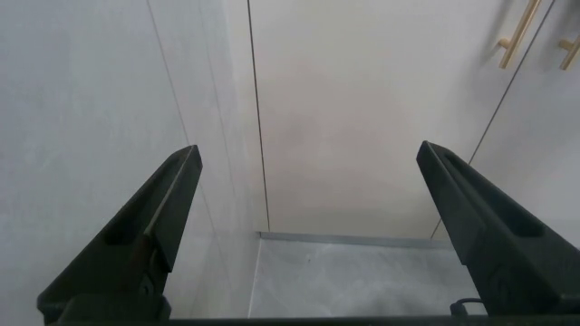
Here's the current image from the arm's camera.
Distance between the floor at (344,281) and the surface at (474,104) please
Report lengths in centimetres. 53.9 centimetres
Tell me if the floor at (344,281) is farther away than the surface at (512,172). Yes
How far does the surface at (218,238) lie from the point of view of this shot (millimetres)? 480 millimetres
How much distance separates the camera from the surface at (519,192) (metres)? 0.645 metres
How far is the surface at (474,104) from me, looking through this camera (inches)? 20.1 inches
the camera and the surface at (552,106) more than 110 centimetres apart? No
